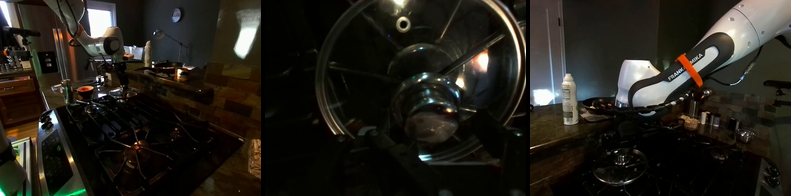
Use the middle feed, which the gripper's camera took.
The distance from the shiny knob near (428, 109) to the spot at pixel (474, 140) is 11.2 centimetres.
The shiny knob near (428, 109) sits 15.2 centimetres from the camera.
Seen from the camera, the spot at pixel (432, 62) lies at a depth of 22.2 centimetres.
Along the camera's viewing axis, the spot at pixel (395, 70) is 22.8 centimetres out.
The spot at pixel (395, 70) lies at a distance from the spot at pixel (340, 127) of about 8.7 centimetres.
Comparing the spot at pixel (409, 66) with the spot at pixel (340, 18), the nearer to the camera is the spot at pixel (340, 18).
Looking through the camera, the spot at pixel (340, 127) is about 20.0 centimetres away.
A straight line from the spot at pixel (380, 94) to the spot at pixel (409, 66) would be 5.0 centimetres long.
